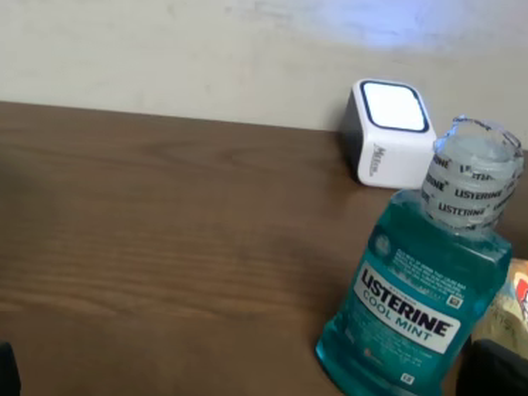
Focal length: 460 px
Does the TCP fall short of the Listerine mouthwash bottle after 5cm along its heading?
Options: Yes | No
Answer: Yes
In order to align with the Listerine mouthwash bottle, should the arm translate left or right?
Options: left | right
Answer: right
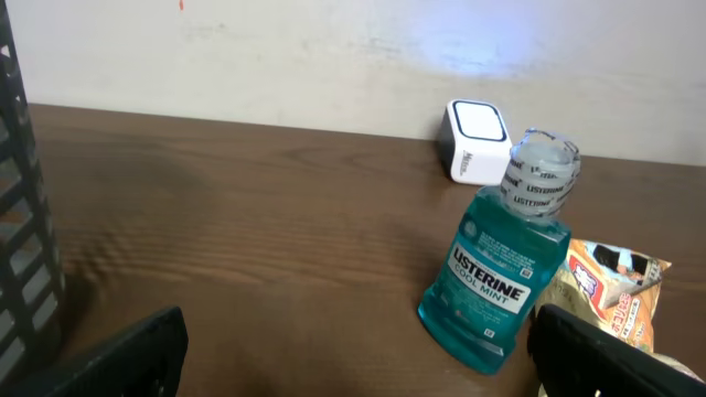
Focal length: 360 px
Does the TCP fall short of the Listerine mouthwash bottle after 6cm along its heading?
Options: Yes | No
Answer: Yes
In order to align with the Listerine mouthwash bottle, should the arm translate left or right?
Options: left | right
Answer: right
